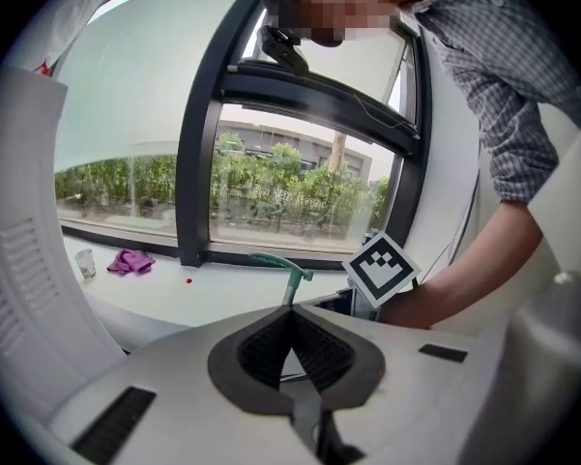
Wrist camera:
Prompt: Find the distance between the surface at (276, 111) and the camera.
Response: Roughly 45.6 centimetres.

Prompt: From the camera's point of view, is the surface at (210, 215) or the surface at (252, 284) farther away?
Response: The surface at (210, 215).

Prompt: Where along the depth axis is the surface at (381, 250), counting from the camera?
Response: Roughly 15.0 centimetres.

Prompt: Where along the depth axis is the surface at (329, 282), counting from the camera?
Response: Roughly 54.6 centimetres.

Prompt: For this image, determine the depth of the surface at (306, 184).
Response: Roughly 58.7 centimetres.

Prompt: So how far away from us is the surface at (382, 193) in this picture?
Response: Roughly 67.3 centimetres.

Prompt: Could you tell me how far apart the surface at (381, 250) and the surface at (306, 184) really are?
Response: Roughly 49.1 centimetres.

